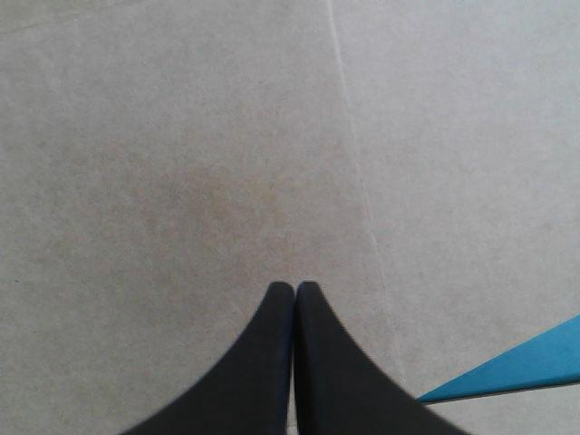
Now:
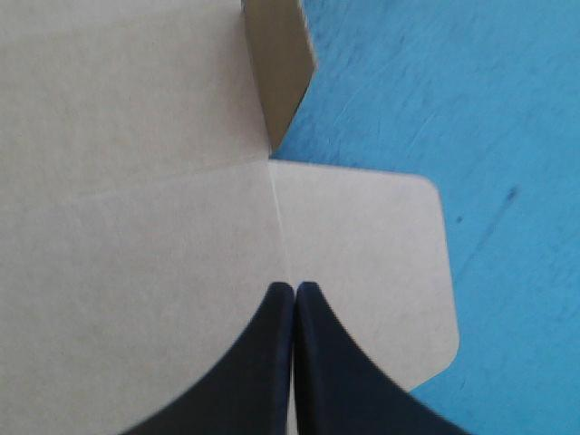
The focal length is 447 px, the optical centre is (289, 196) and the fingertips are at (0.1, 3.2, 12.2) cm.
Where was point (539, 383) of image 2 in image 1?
out of view
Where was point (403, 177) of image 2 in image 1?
out of view
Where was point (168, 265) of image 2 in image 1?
[158, 151]
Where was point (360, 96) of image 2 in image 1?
out of view
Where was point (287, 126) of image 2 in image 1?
out of view
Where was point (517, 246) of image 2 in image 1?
out of view
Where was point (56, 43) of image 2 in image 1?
out of view
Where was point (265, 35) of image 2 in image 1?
out of view
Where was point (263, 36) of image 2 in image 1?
out of view
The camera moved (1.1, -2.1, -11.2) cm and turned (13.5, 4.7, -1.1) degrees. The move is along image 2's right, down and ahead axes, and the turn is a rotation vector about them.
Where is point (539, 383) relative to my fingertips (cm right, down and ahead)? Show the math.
In image 1: out of view, so can't triangulate
Depth by eye ≈ 29.4 cm
Right of the camera ≈ 16.3 cm
Down from the camera ≈ 12.2 cm
Offset = (right, down, depth) - fingertips = (16.3, 12.2, 29.4) - (0.1, 3.2, 12.2) = (16.2, 9.0, 17.2) cm
Would the fingertips close on that exact spot? no
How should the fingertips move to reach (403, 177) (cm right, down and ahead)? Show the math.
In image 1: out of view, so can't triangulate
Depth by eye ≈ 28.4 cm
Right of the camera = (x - centre x) × depth / focal length = (403 - 289) × 28.4 / 447 = 7.2 cm
Down from the camera = (y - centre y) × depth / focal length = (177 - 196) × 28.4 / 447 = -1.2 cm
Offset = (right, down, depth) - fingertips = (7.2, -1.2, 28.4) - (0.1, 3.2, 12.2) = (7.1, -4.4, 16.2) cm
Would the fingertips close on that exact spot? no
